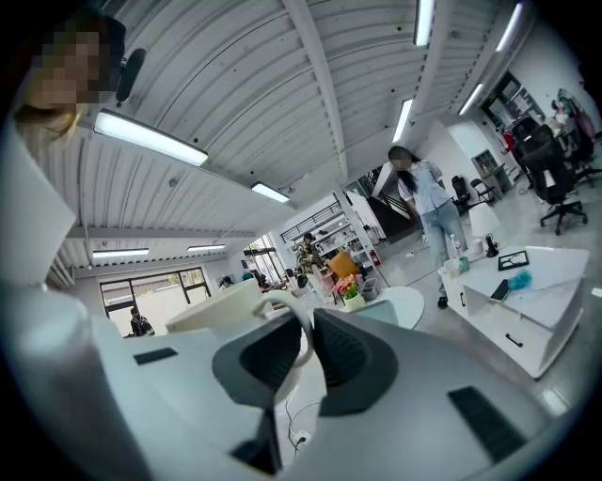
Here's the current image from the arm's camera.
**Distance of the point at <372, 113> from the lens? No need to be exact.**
Judging by eye, the point at <372, 113> is 209 cm from the camera.

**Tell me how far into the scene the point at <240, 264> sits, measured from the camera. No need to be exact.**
Judging by eye, the point at <240, 264> is 600 cm from the camera.

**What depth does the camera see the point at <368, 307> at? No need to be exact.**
The point at <368, 307> is at a depth of 64 cm.

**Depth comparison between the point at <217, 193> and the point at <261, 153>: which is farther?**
Comparing the point at <261, 153> and the point at <217, 193>, the more distant object is the point at <217, 193>.

